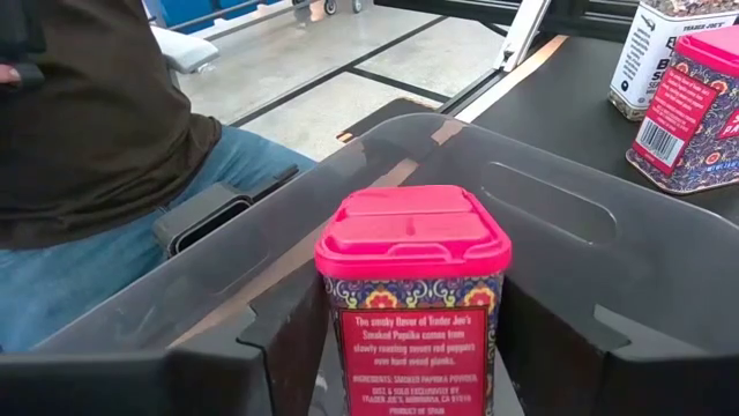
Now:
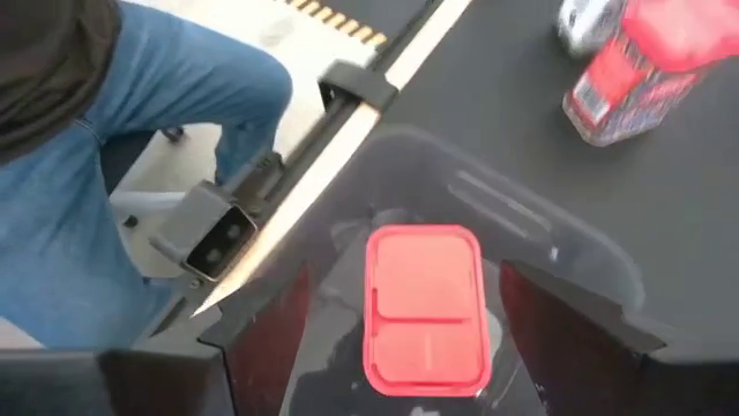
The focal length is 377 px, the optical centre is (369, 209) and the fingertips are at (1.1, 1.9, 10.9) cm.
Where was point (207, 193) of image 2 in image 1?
[220, 188]
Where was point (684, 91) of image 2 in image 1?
out of view
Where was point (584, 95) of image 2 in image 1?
[649, 140]
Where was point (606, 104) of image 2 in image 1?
[676, 141]
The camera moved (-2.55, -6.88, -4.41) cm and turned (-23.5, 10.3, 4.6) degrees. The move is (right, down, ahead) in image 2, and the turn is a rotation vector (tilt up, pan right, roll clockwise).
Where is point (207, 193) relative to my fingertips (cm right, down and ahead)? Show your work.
Same point in image 1: (220, 188)
Lens distortion: small
Without the rotation = (220, 188) rotated by (23.5, -10.3, -4.6) degrees = (101, 27)
Shift in y = 27 − 193 = -166 px
Pixels from centre = 27 − 209 = -182 px
Depth = (focal length × move down − pixels from centre × move ahead) ÷ shift = (377 × (-6.88) − (-182) × (-4.41)) ÷ (-166) = (-2593.76 − 802.62) ÷ (-166) = -3396.38 ÷ (-166) = 20.5 cm
Right of the camera = (x − centre x) × depth ÷ focal length = (207 − 369) × 20.5 ÷ 377 = -8.8 cm
Down from the camera = (y − centre y) × depth ÷ focal length = (193 − 209) × 20.5 ÷ 377 = -0.9 cm
From the fingertips = (right, down, depth) − fingertips = (-8.8, -0.9, 20.5) − (1.1, 1.9, 10.9) = (-9.9, -2.8, 9.6) cm
Between the fingers? no
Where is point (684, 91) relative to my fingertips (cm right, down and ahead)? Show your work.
Same point in image 1: out of view, so can't triangulate
Estimated depth ≈ 24.0 cm
Right of the camera ≈ 20.3 cm
Down from the camera ≈ -7.6 cm
From the fingertips = (right, down, depth) − fingertips = (20.3, -7.6, 24.0) − (1.1, 1.9, 10.9) = (19.2, -9.5, 13.1) cm
Between the fingers? no
